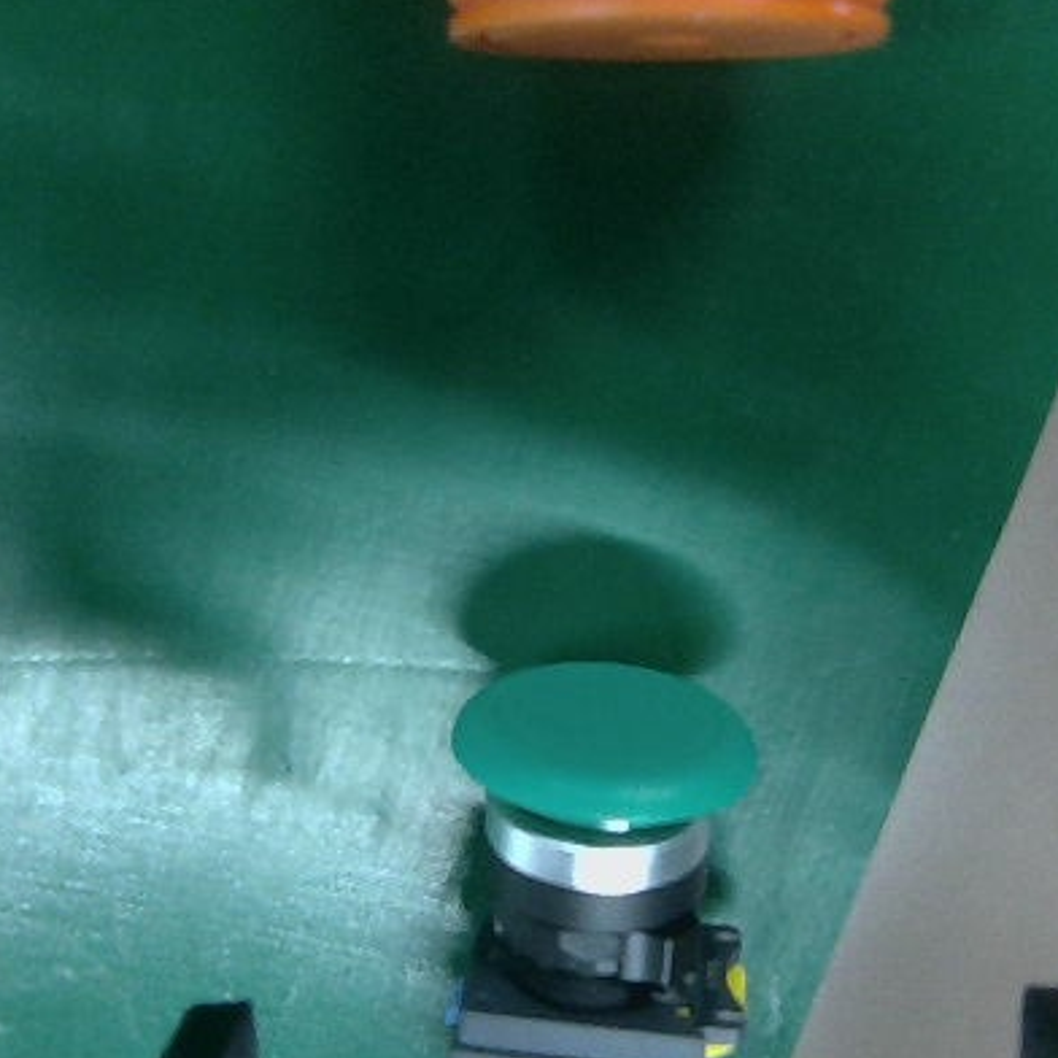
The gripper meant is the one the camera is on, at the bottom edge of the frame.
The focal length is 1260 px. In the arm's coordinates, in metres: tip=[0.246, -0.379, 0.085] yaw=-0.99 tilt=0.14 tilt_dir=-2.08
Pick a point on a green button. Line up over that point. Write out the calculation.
Green button: pixel (600, 746)
Where the gripper would land: (629, 1020)
Gap right in the picture: about -0.003 m
Gap up in the picture: about 0.035 m
Picture right, in the arm's axes = (cos(yaw), sin(yaw)) = (cos(-0.99), sin(-0.99)) = (0.549, -0.836)
Picture up, in the arm's axes = (-sin(yaw), cos(yaw)) = (0.836, 0.549)
Move = gap right * picture right + gap up * picture up = -0.003 * (0.549, -0.836) + 0.035 * (0.836, 0.549) = (0.028, 0.022) m
New position = tip + move = (0.246, -0.379) + (0.028, 0.022) = (0.274, -0.357) m
Length of the move = sqrt(0.028^2 + 0.022^2) = 0.036 m
Lined up before the move (within 0.02 m)? 0.036 >= 0.02, so no
